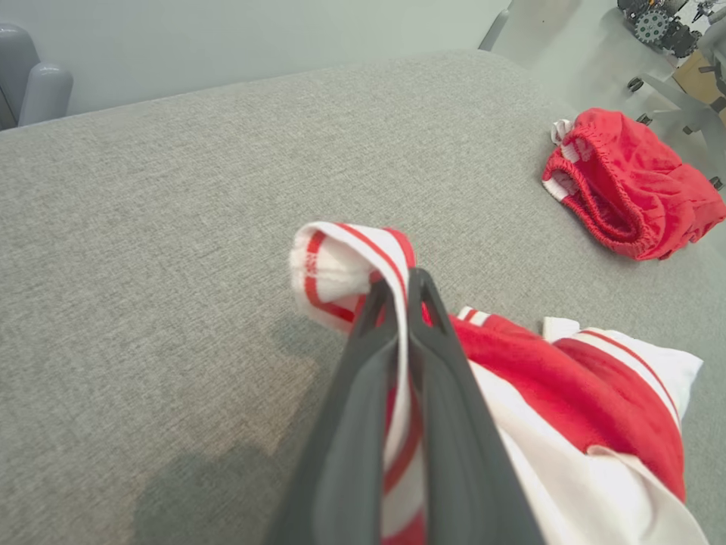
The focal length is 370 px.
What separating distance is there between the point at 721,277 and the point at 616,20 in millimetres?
2840

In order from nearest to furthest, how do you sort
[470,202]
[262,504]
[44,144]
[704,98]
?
[262,504] → [44,144] → [470,202] → [704,98]

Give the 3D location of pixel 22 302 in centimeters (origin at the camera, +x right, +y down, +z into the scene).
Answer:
(-10.7, 0.9, 12.0)

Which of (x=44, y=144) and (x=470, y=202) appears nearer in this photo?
(x=44, y=144)

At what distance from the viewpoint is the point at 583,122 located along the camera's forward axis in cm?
27.9

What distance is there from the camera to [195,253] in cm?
15.3

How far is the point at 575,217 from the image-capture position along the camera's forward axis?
0.876 feet

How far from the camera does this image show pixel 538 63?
1.373 metres

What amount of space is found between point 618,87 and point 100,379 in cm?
211.0

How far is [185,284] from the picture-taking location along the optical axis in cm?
14.5

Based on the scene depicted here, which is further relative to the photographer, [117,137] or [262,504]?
[117,137]

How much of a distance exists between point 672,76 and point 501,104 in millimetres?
2467

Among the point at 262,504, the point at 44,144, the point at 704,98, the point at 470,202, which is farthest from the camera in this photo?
the point at 704,98

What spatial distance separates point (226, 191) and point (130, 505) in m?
0.124

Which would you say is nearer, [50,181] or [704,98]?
[50,181]

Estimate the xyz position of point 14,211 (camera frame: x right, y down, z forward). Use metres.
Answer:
(-0.122, -0.021, 0.133)

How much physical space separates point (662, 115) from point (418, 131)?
1.744 metres

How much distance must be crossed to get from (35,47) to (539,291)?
0.485m

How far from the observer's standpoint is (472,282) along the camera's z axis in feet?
0.640

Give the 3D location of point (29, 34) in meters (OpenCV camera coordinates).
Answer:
(-0.311, -0.221, 0.340)

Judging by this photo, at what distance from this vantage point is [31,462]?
4.03 inches

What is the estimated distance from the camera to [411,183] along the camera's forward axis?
8.57 inches

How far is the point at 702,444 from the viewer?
0.692 ft
